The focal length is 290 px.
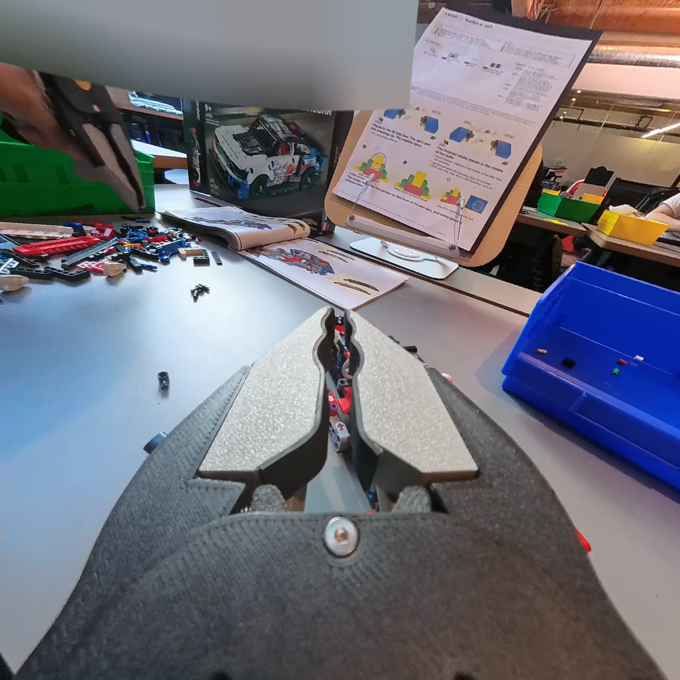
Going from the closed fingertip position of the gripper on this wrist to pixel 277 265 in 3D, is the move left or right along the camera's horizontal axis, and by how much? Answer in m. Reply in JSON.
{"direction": "left", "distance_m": 0.103}

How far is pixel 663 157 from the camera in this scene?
449.4cm

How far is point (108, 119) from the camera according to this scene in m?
0.36

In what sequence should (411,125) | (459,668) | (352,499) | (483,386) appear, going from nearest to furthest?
(459,668) → (352,499) → (483,386) → (411,125)

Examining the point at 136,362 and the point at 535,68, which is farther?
the point at 535,68

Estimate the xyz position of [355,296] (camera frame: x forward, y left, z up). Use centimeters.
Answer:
(43.0, -2.3, 6.5)

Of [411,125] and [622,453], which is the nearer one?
[622,453]

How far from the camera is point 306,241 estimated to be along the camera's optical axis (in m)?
0.60

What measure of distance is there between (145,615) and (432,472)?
55mm

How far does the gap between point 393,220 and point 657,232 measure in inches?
66.62

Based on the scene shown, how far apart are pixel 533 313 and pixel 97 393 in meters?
0.37

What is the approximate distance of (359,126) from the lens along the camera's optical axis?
21.59 inches

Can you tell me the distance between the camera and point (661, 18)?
404.8 cm

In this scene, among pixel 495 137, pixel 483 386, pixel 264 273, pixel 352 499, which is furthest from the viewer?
pixel 495 137

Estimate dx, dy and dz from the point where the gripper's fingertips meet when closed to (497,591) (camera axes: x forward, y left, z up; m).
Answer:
(-0.109, -0.025, -0.053)

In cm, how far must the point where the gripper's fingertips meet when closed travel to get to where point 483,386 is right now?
22.9

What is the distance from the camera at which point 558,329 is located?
461 mm

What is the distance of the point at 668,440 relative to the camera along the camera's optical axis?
218mm

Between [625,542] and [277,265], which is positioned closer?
[625,542]

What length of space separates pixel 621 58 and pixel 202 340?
7500mm

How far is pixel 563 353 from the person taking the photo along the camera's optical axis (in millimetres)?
398

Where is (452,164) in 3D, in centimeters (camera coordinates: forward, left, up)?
(50.4, -19.9, 31.1)

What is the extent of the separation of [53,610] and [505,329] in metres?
0.51

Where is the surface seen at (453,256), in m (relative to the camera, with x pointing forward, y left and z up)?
(0.501, -0.200, 0.147)

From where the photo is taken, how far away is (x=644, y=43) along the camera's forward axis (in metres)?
4.29

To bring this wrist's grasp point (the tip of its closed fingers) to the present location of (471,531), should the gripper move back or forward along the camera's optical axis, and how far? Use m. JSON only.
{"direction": "back", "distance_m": 0.102}

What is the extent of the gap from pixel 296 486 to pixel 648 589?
247 mm
